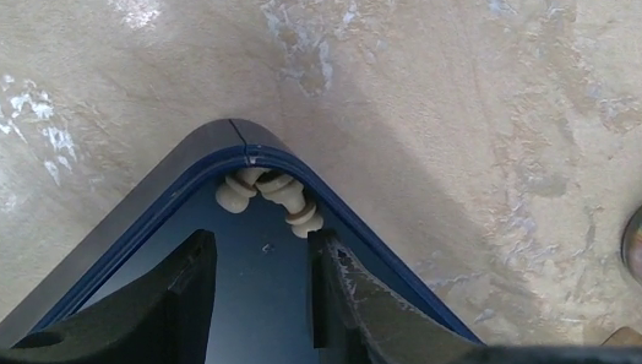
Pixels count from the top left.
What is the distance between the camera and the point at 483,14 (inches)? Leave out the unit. 7.5
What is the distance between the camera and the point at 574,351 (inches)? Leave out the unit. 1.4
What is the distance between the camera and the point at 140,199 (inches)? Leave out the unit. 5.8
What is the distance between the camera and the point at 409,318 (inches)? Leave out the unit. 3.5
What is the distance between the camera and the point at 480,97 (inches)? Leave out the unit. 7.8
